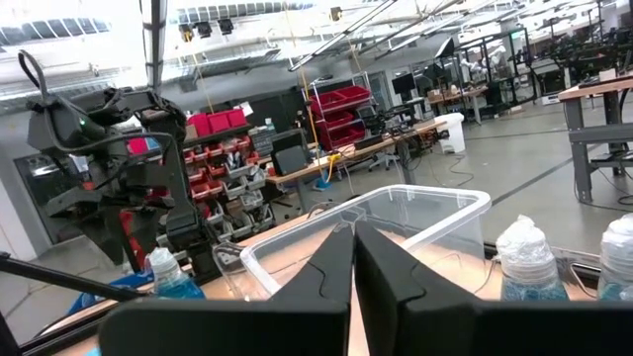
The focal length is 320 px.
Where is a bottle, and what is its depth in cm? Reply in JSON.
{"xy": [174, 286], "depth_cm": 44.2}
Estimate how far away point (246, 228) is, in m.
2.361
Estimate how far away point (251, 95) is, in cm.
505.7
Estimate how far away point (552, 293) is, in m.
0.198
